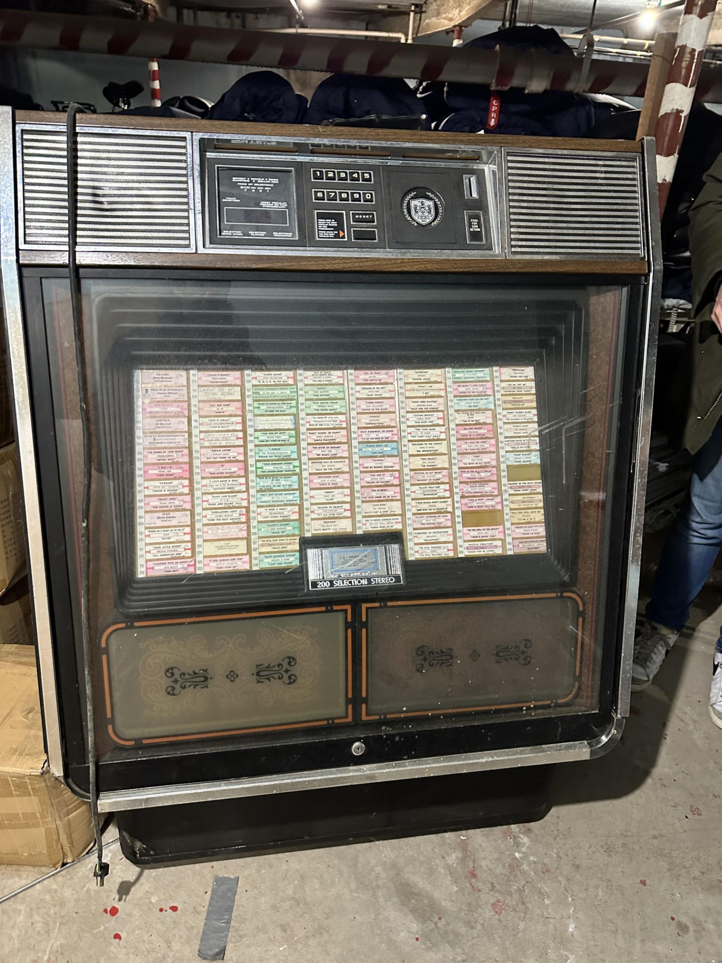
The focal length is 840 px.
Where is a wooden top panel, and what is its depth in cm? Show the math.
Pixel: (328, 130)
Edges: (15, 116), (637, 149)
Span in the image = √((637 - 15)² + (149 - 116)²) = 623 px
True span ≈ 88.2 cm
Distance from the camera = focal length × true span / span in the image = 840 × 88.2 / 623 = 118.9 cm
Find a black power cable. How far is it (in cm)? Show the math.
Pixel: (83, 422)
Edges: (71, 104), (100, 884)
Span in the image = √((100 - 71)² + (884 - 104)²) = 781 px
True span ≈ 103.2 cm
Distance from the camera = focal length × true span / span in the image = 840 × 103.2 / 781 = 111.0 cm
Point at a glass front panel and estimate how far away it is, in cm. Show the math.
Pixel: (342, 466)
Edges: (62, 500), (621, 490)
Span in the image = √((621 - 62)² + (500 - 490)²) = 559 px
True span ≈ 87.3 cm
Distance from the camera = focal length × true span / span in the image = 840 × 87.3 / 559 = 131.2 cm
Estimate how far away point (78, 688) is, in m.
1.252
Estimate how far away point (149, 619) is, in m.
1.267
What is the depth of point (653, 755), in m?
1.731
